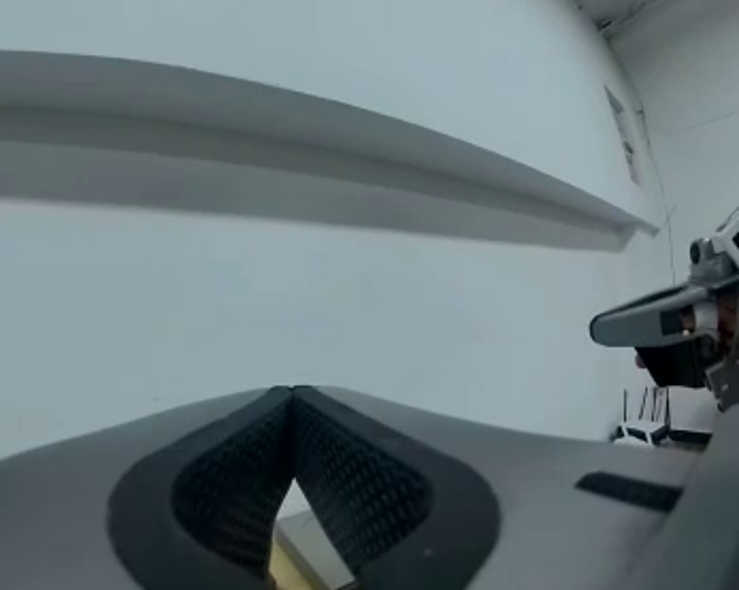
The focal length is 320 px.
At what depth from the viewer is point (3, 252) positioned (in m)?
0.279

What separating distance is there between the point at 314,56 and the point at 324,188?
0.247m

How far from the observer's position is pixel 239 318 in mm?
503

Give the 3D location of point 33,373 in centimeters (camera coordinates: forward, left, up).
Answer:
(31.8, 48.0, -14.8)

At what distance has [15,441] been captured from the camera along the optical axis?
0.981 ft

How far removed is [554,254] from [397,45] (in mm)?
929

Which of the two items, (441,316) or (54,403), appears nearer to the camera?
(54,403)

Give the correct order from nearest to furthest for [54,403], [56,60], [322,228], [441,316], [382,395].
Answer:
[56,60], [54,403], [322,228], [382,395], [441,316]

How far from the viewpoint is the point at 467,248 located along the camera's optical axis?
82.7 cm

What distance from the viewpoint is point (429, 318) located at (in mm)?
749

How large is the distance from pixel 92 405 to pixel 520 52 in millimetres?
1335

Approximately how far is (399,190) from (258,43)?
0.430 meters

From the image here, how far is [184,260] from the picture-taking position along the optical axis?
1.463 feet

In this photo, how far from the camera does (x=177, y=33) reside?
271 mm

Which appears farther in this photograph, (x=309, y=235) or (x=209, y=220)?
(x=309, y=235)

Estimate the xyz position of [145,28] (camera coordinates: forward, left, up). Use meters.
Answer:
(0.247, 0.265, 0.329)

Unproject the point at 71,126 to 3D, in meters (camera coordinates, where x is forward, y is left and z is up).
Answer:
(0.317, 0.459, 0.252)

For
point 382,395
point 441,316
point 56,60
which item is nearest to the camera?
point 56,60

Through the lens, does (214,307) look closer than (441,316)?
Yes

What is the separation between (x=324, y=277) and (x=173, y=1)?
1.689 ft

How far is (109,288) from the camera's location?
0.382 metres

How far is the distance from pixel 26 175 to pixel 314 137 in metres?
0.497

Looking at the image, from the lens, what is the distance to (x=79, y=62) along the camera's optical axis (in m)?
0.217
